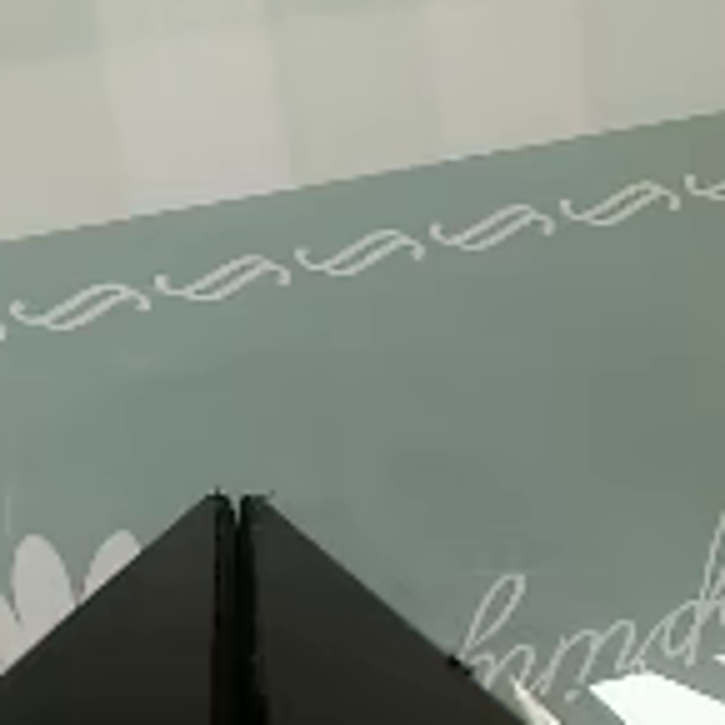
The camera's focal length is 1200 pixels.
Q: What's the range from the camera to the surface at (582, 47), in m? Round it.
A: 0.30
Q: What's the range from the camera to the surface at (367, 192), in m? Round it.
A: 0.29
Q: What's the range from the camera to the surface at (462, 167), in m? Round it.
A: 0.30
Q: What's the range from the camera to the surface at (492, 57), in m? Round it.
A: 0.30
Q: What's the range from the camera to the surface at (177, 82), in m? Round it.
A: 0.28
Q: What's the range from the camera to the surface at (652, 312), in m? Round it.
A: 0.32
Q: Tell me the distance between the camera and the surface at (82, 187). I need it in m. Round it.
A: 0.27
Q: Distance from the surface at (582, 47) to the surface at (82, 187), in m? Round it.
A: 0.13
